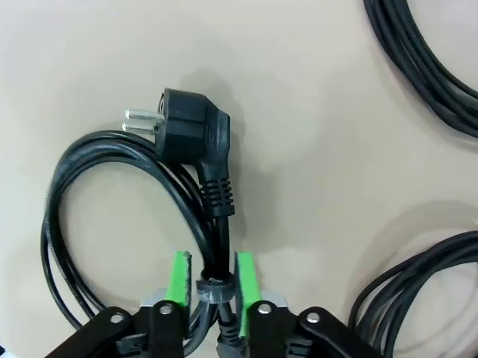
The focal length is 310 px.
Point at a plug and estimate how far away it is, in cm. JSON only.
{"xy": [189, 128], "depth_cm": 14.2}
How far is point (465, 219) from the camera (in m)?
0.13
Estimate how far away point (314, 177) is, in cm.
15.7
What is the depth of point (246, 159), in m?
0.17
